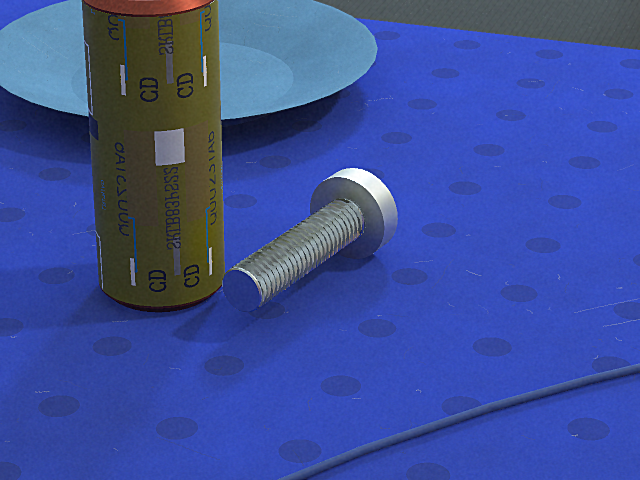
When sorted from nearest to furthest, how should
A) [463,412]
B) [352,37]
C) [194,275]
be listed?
[463,412]
[194,275]
[352,37]

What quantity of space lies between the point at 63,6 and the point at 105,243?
0.323 meters

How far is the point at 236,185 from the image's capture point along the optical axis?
846 mm

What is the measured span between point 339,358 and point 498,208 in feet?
0.514

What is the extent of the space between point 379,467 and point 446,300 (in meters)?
0.129

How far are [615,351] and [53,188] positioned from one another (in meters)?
0.287

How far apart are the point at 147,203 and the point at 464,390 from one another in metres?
0.146

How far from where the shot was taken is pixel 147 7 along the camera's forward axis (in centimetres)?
67.3

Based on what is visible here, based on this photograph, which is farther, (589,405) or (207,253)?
(207,253)

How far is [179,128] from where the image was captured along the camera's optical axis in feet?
2.283

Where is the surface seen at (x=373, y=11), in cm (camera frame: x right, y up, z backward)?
(10.5, 44.9, -350.1)

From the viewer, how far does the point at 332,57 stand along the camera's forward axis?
0.965 metres

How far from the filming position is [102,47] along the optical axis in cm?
68.5

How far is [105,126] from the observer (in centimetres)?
70.0

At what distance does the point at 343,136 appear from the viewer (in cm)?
89.9

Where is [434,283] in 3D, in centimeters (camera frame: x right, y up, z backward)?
(4.9, -1.8, -75.7)

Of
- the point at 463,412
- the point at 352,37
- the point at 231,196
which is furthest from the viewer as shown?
the point at 352,37

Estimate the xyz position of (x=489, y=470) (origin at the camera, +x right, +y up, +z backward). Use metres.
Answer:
(0.060, -0.081, -0.630)

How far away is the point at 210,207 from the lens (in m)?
0.721

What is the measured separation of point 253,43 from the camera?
1.005 m

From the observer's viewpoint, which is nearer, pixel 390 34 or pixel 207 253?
pixel 207 253

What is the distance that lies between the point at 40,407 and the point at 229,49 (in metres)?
0.378
